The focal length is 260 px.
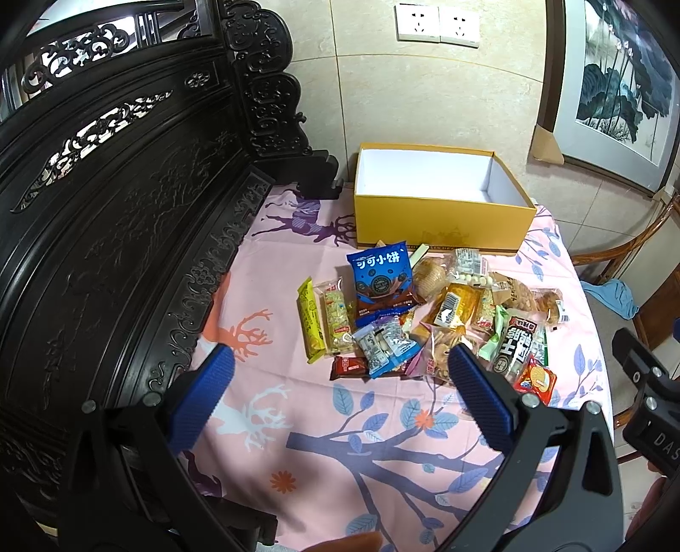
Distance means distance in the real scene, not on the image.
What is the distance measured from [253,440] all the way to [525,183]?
0.821 meters

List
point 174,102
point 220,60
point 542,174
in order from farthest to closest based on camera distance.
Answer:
point 542,174 > point 220,60 > point 174,102

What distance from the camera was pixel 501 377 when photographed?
77mm

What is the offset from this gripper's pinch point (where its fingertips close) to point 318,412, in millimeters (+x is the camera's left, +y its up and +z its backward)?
(27, -150, -172)

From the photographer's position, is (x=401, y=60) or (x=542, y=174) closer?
(x=401, y=60)

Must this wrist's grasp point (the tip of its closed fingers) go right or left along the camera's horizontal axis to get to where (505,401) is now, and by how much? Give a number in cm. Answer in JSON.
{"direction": "right", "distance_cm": 5.4}

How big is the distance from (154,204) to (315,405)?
34.9 centimetres

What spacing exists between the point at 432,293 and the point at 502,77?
0.502 metres

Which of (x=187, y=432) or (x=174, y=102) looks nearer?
(x=187, y=432)

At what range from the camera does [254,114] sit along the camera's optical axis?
1.495 ft

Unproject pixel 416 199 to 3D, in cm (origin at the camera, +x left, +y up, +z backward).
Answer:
(-11.9, 10.8, -38.1)

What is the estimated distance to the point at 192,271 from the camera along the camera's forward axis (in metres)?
0.357

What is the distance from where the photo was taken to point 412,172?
574 mm

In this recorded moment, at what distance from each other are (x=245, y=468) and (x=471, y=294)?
0.405 meters

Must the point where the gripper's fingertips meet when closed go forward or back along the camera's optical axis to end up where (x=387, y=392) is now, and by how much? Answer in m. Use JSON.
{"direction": "forward", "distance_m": 0.181}

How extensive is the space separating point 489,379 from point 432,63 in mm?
578

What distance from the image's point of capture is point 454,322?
331 mm

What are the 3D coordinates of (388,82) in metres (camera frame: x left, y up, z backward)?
(-0.104, 0.397, -0.443)

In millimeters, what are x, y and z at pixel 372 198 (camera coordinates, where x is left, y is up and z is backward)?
(-52, 110, -393)

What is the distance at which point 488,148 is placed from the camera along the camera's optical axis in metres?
0.510

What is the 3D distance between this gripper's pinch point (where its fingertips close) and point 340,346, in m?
0.230

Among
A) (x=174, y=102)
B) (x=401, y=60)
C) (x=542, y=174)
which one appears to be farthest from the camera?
(x=542, y=174)

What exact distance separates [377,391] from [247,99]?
22.52 inches

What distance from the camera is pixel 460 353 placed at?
3.84 inches

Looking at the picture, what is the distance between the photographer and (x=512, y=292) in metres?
0.350

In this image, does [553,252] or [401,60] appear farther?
[553,252]

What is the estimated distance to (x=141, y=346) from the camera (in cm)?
25.2
